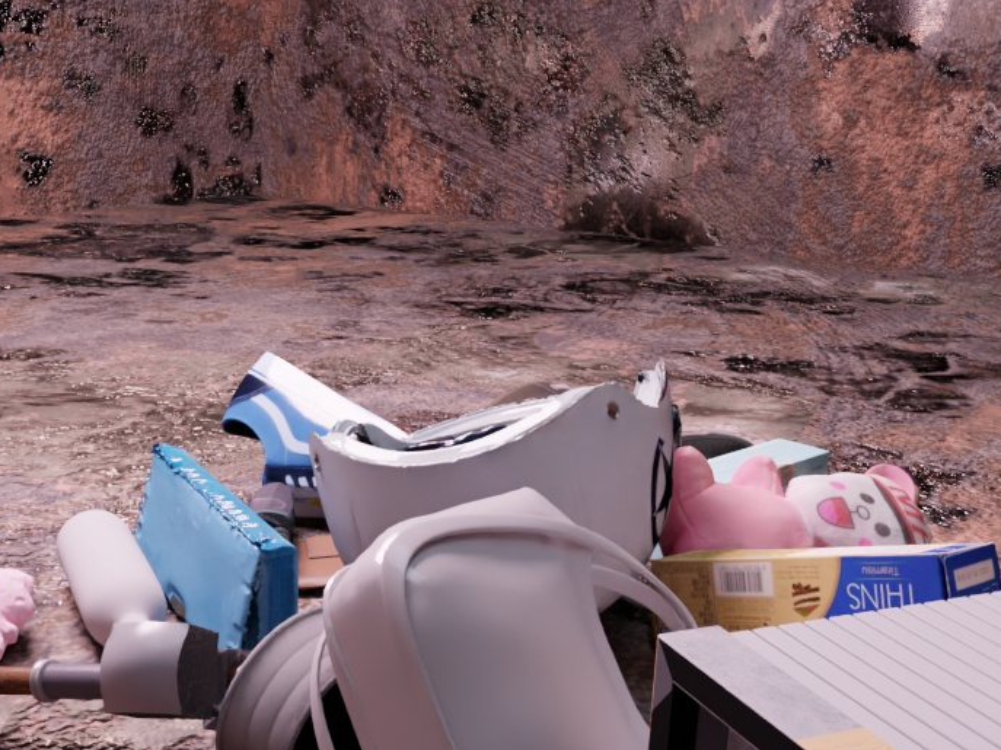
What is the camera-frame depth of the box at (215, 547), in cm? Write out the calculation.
Opposite edges: (146, 481), (296, 612)
True size across the view ≈ 13.2 cm
Size in pixels = sqrt((296 - 146)^2 + (612 - 481)^2) = 199 px
Focal length ≈ 1340 px
Depth = focal length * true size / size in pixels = 1340 * 13.2 / 199 = 88.9 cm
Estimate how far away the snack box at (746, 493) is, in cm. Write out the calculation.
Opposite edges: (674, 473), (825, 465)
True size across the view ≈ 11.9 cm
Size in pixels = sqrt((825 - 674)^2 + (473 - 465)^2) = 151 px
Depth = focal length * true size / size in pixels = 1340 * 11.9 / 151 = 105.6 cm
